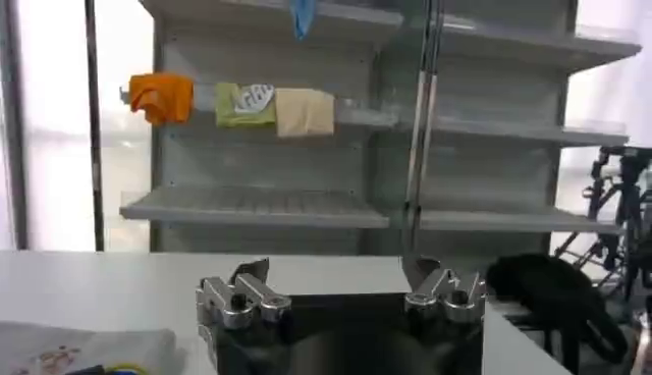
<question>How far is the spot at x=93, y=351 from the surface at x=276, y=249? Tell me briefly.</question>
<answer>Approximately 1.27 m.</answer>
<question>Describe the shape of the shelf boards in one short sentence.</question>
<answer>The shelf boards are long, flat and rectangular.</answer>
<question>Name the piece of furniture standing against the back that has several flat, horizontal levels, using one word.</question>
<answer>Shelves</answer>
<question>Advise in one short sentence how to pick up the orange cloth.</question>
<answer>Pinch a fold of the fabric gently and lift it clear of the rail.</answer>
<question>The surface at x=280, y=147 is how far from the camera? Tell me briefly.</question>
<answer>1.53 m, roughly.</answer>
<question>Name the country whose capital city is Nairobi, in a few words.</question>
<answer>Kenya, in East Africa</answer>
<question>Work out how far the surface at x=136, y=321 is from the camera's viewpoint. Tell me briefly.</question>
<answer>0.40 m.</answer>
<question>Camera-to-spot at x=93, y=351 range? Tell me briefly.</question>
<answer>It's about 0.32 m away.</answer>
